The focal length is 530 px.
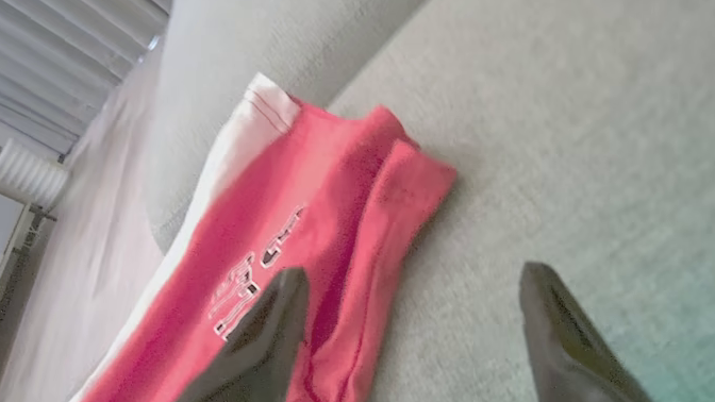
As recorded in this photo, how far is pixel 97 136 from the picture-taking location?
3.29 metres

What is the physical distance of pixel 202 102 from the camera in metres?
0.55

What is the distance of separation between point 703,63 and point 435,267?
8.9 cm

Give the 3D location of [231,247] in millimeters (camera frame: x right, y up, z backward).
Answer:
(-57, -21, -245)

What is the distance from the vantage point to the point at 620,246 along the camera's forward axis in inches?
4.64

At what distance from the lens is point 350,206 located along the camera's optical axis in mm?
165

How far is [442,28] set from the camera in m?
0.24

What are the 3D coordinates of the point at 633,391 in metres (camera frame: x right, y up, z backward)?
(0.040, -0.027, -0.070)

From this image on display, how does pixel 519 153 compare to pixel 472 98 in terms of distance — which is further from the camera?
pixel 472 98

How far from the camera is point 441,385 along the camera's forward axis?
13.3cm

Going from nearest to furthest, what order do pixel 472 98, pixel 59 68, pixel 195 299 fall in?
pixel 472 98 → pixel 195 299 → pixel 59 68

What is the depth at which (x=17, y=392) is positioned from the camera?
1919mm

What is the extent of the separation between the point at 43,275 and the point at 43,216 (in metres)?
0.59

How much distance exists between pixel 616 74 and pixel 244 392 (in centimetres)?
13.0

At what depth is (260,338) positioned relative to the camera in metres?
0.09

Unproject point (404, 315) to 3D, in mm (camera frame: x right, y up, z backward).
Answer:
(14, -35, -156)

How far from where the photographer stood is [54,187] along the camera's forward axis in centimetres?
317.4

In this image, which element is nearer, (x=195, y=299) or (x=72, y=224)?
(x=195, y=299)

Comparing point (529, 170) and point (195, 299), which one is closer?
point (529, 170)

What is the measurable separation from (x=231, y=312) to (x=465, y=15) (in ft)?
0.53

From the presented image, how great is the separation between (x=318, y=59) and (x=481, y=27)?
0.883 feet

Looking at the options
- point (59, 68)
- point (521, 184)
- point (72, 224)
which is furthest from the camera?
point (59, 68)

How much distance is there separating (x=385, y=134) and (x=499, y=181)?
1.52 inches
